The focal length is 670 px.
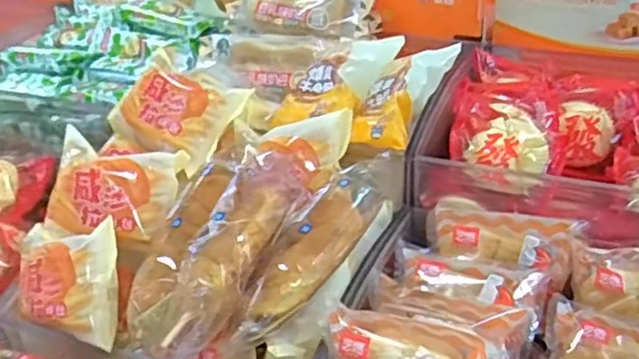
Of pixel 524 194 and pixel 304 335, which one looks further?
pixel 524 194

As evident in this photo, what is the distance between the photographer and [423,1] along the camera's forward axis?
83.2 cm

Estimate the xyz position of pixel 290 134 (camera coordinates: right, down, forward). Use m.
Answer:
(-0.025, -0.040, 0.643)

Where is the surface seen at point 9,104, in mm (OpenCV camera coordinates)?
(-368, -87, 866)

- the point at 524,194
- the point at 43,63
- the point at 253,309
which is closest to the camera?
the point at 253,309

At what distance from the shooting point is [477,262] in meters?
0.596

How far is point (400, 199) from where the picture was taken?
665 millimetres

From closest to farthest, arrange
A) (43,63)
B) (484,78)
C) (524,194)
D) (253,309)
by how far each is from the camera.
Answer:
(253,309), (524,194), (484,78), (43,63)

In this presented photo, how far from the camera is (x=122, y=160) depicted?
1.979 ft

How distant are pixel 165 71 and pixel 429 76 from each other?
25.5cm

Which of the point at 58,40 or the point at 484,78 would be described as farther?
the point at 58,40

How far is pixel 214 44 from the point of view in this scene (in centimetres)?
80.2

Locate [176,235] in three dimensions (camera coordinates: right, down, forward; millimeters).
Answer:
(-116, 47, 573)

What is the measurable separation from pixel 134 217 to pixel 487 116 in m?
0.347

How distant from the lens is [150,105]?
2.146ft

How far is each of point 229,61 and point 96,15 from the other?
27.9cm

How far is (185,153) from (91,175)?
0.264 feet

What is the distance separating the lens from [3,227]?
76.2cm

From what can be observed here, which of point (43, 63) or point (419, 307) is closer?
point (419, 307)

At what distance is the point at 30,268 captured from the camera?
59.1 centimetres

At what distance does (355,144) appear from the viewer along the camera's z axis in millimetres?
648

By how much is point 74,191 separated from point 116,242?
0.056m

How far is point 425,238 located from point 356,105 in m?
0.153
